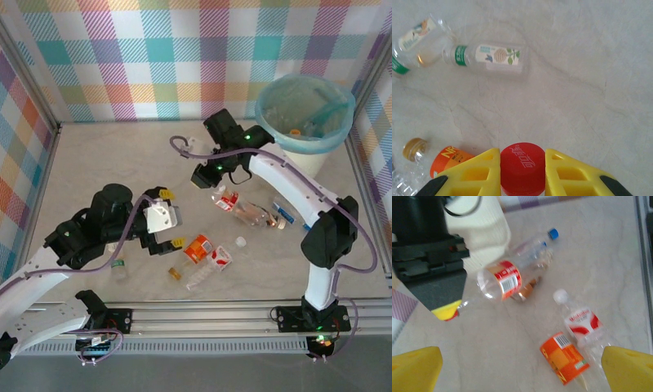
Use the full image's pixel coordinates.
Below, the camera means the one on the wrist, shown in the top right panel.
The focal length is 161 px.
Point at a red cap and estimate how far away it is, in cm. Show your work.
Pixel: (522, 167)
Edge pixels: (500, 169), (544, 169)
Span in the image = 544 - 500 = 44 px
Real span ~ 1.9 cm
Depth = focal length * real span / span in the image = 161 * 1.9 / 44 = 7.0 cm
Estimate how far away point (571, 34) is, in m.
0.325
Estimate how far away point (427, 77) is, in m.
0.340
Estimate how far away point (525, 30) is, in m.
0.336
